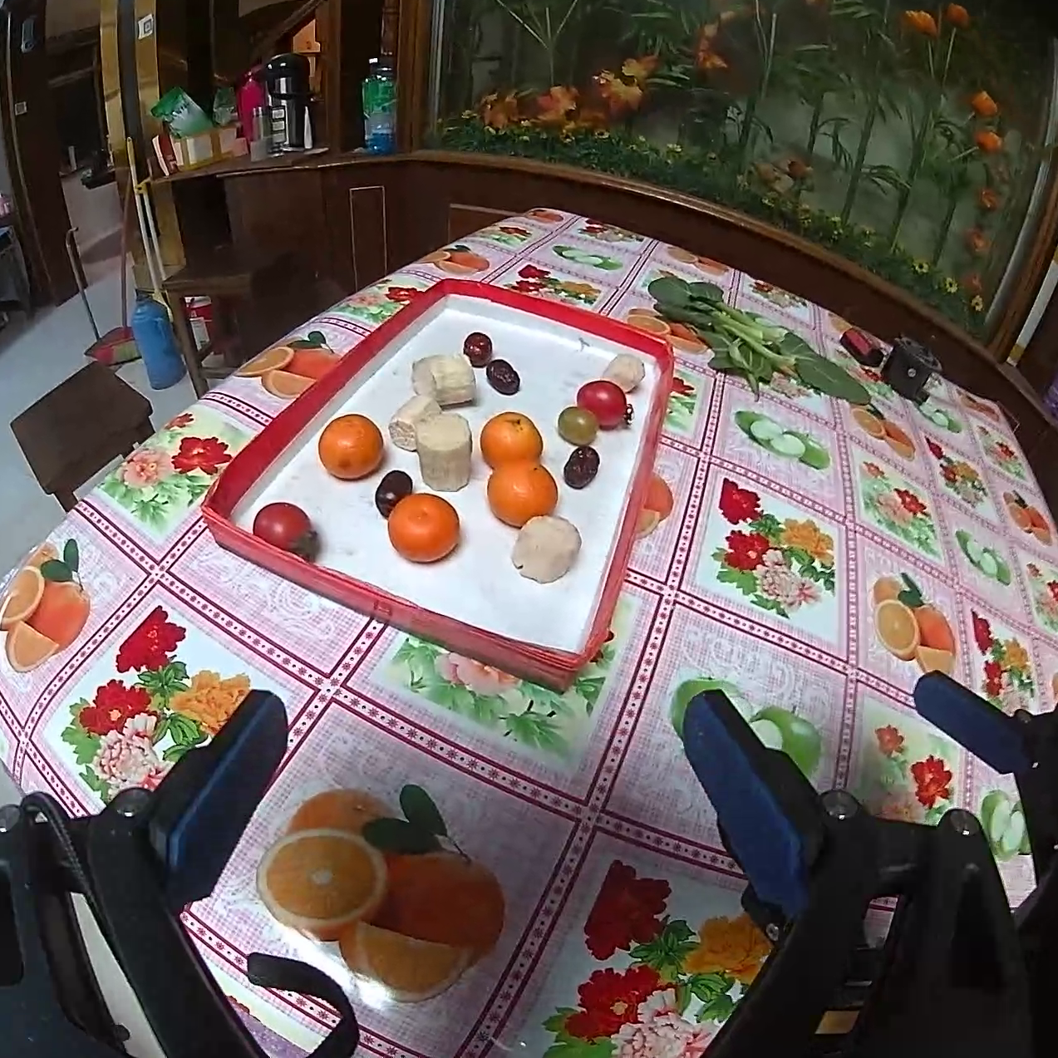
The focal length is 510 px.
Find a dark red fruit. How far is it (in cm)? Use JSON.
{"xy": [603, 399], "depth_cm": 30.6}
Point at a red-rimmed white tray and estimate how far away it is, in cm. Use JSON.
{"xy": [469, 602], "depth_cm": 23.8}
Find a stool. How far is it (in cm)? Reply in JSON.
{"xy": [86, 421], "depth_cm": 72.6}
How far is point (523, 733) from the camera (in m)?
0.203
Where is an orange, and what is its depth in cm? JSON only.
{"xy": [322, 879], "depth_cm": 15.2}
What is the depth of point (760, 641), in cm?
23.6
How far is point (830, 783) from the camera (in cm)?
18.8
